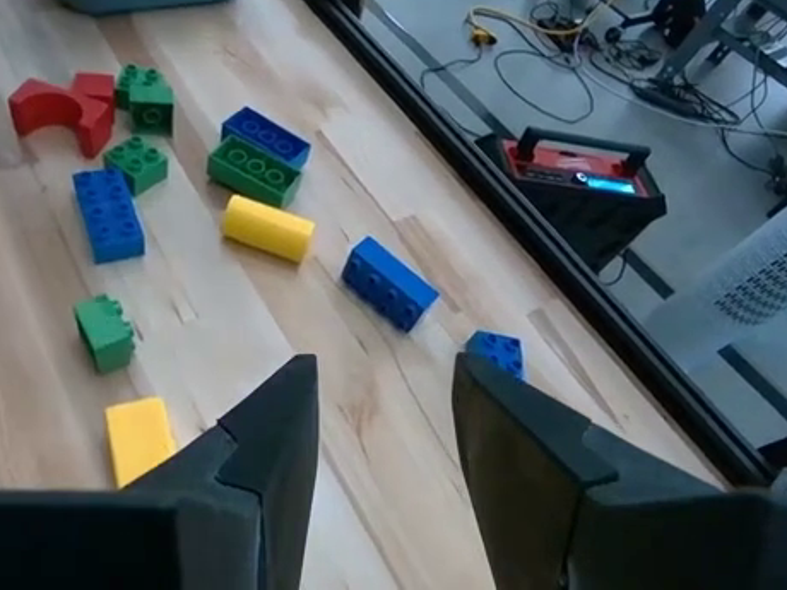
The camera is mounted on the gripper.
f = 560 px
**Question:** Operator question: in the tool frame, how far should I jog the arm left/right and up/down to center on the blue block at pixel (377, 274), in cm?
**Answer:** 2.1 cm right, 6.9 cm down

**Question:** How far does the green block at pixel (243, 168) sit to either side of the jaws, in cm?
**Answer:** 7.6 cm left

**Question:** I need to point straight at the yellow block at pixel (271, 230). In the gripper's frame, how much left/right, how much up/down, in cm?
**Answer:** 5.1 cm left, 4.3 cm down

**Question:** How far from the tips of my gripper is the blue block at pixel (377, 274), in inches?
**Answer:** 10.5 in

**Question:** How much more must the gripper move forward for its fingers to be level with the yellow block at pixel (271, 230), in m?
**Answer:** 0.274 m

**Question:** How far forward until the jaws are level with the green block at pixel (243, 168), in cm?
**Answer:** 32.9 cm

